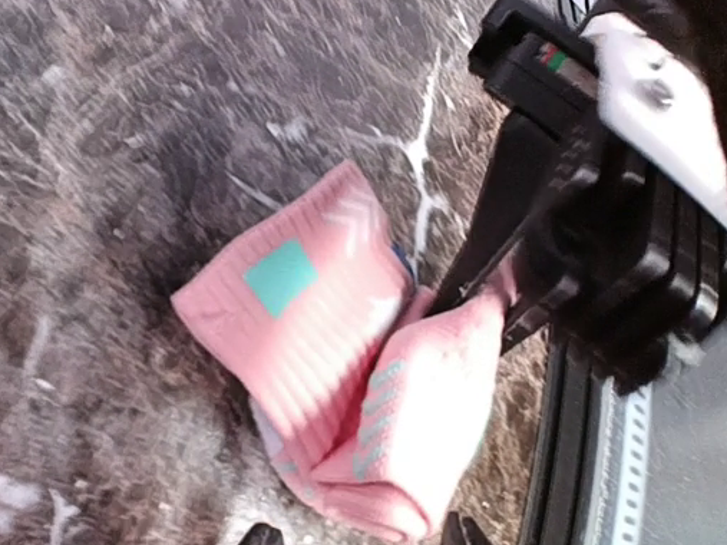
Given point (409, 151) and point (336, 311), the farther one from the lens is point (409, 151).
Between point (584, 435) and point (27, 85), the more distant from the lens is point (584, 435).
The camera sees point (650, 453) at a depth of 11.2 inches.
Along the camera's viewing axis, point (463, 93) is 11.1 inches out.
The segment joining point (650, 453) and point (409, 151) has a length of 10.2 inches.
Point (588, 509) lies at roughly 9.0 inches from the camera.
